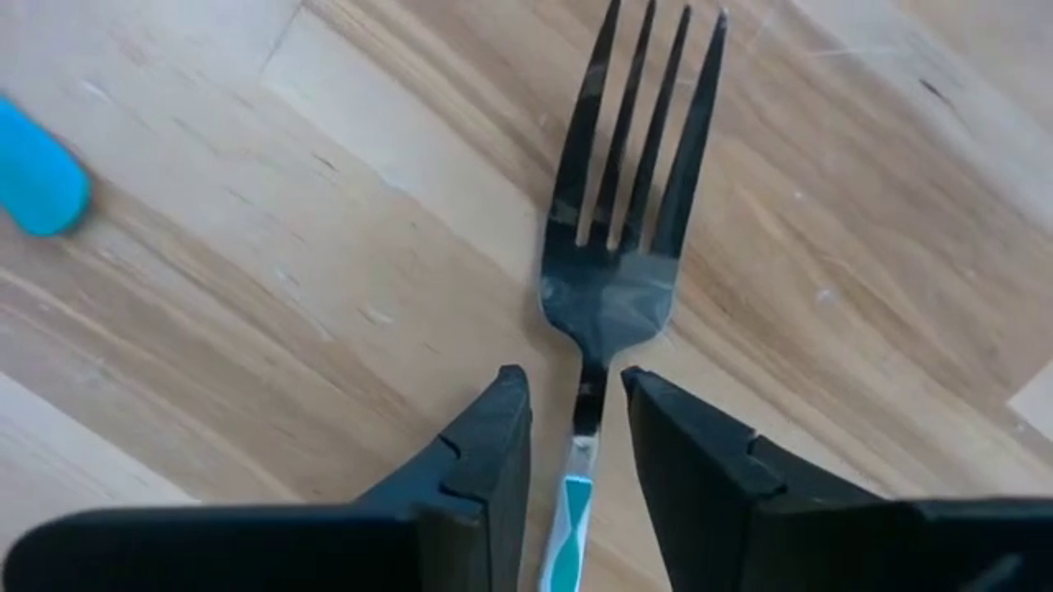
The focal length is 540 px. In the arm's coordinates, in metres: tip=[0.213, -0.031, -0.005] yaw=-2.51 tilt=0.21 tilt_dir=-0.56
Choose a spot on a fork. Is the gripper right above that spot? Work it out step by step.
Fork: at (617, 247)
Where the gripper would land: (585, 387)
Gap right in the picture: about 0.006 m
Gap up in the picture: about 0.028 m
Picture right, in the arm's axes = (cos(yaw), sin(yaw)) = (cos(-2.51), sin(-2.51)) = (-0.807, -0.590)
Picture up, in the arm's axes = (-sin(yaw), cos(yaw)) = (0.590, -0.807)
Move = gap right * picture right + gap up * picture up = 0.006 * (-0.807, -0.590) + 0.028 * (0.590, -0.807) = (0.012, -0.026) m
Target = tip + move = (0.213, -0.031) + (0.012, -0.026) = (0.225, -0.057) m
Length of the move = sqrt(0.012^2 + (-0.026)^2) = 0.029 m
Lined up (within 0.02 m)? 0.029 >= 0.02, so no
